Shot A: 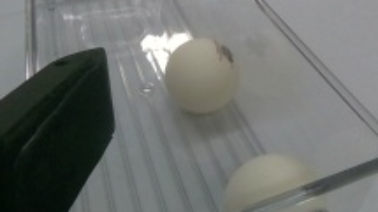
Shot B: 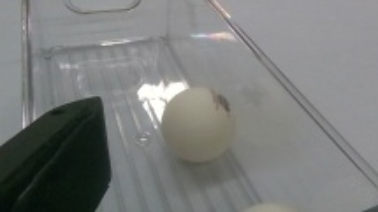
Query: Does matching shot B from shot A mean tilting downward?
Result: no
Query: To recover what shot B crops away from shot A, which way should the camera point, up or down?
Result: down
